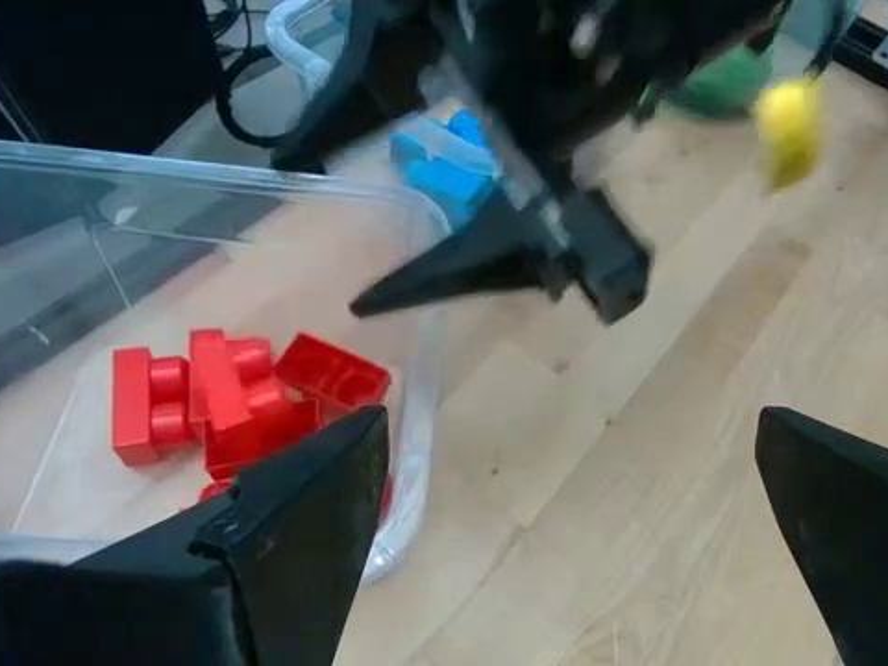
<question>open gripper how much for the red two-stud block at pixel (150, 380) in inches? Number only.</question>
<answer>1.7</answer>
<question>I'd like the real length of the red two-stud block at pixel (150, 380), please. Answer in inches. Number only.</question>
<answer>2.4</answer>
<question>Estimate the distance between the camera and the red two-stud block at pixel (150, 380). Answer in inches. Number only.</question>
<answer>14.3</answer>
